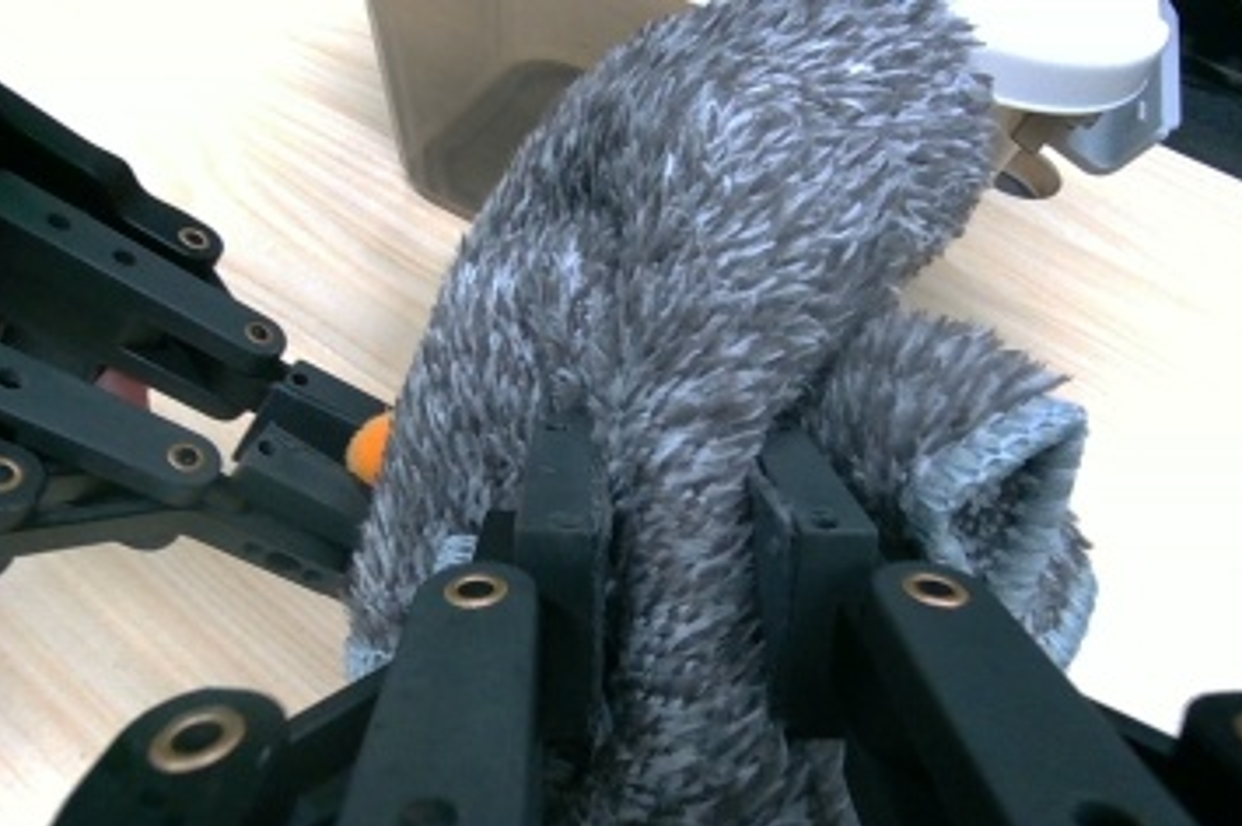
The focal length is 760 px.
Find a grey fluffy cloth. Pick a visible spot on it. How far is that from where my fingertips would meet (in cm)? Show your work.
Where the fingertips would meet: at (656, 478), depth ≈ 11.2 cm
Grey fluffy cloth: at (697, 299), depth ≈ 8.7 cm
Ahead = object depth - fingertip depth = 8.7 - 11.2 = -2.5 cm
Right of the fingertips ≈ 0.3 cm
Down from the fingertips ≈ -2.2 cm
Distance = sqrt(ahead^2 + right^2 + down^2) = sqrt((-2.5)^2 + 0.3^2 + (-2.2)^2) = 3.3 cm
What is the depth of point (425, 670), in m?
0.06
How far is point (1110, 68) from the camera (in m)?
0.16
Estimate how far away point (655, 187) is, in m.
0.09
